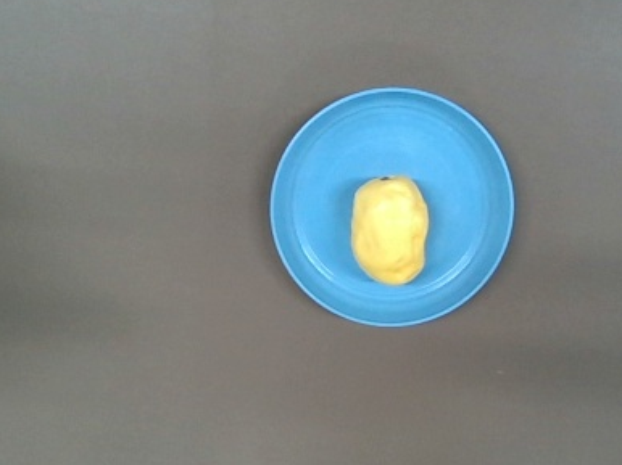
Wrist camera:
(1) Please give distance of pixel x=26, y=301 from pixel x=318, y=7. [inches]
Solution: 14.5 in
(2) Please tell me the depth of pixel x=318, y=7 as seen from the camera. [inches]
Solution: 19.8 in
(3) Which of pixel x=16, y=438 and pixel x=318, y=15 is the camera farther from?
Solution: pixel x=16, y=438
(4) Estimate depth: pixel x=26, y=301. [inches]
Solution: 22.8 in
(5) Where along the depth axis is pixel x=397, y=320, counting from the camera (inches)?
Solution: 21.0 in
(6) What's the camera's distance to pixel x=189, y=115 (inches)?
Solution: 20.9 in
